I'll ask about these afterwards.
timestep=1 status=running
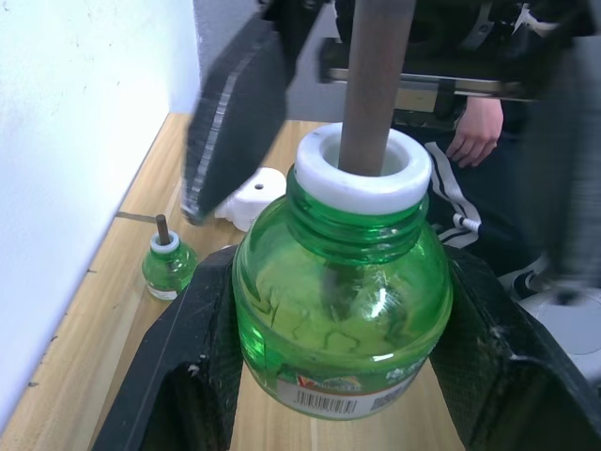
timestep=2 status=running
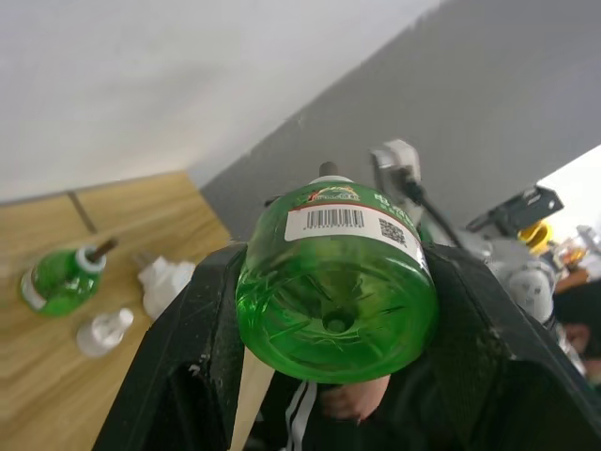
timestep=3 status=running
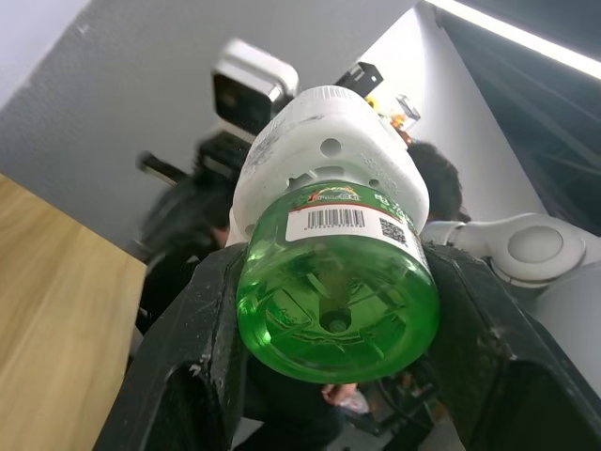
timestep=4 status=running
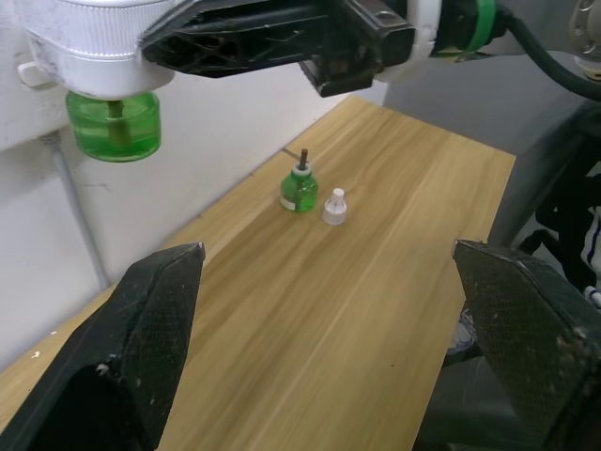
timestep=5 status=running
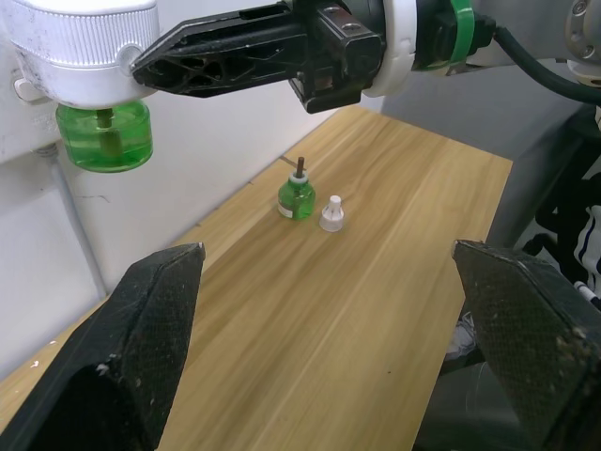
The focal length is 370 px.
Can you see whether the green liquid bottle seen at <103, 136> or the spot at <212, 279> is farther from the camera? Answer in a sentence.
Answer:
Between the green liquid bottle seen at <103, 136> and the spot at <212, 279>, the more distant from the lens is the spot at <212, 279>.
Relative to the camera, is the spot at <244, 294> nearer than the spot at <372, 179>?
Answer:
Yes.
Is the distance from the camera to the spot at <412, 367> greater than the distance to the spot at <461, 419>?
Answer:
No.
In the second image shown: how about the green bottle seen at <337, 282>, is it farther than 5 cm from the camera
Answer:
Yes.
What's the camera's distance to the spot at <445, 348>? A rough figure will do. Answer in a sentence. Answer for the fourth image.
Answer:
The depth of the spot at <445, 348> is 33 cm.
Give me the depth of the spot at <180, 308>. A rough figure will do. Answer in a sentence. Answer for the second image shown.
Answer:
The spot at <180, 308> appears at a camera distance of 7 cm.
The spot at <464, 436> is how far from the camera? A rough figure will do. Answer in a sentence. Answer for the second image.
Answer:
Along the camera's viewing axis, the spot at <464, 436> is 7 cm out.
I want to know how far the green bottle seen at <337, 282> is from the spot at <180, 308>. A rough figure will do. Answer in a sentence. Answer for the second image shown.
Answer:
Between the green bottle seen at <337, 282> and the spot at <180, 308>, the distance is 3 cm.
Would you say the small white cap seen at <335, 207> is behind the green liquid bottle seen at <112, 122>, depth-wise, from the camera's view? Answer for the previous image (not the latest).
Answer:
Yes.
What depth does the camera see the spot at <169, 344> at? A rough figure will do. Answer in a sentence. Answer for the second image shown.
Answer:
The spot at <169, 344> lies at roughly 6 cm from the camera.
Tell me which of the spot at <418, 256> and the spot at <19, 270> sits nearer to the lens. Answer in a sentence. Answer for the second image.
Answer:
Weighing the spot at <418, 256> against the spot at <19, 270> for camera distance, the nearer is the spot at <418, 256>.
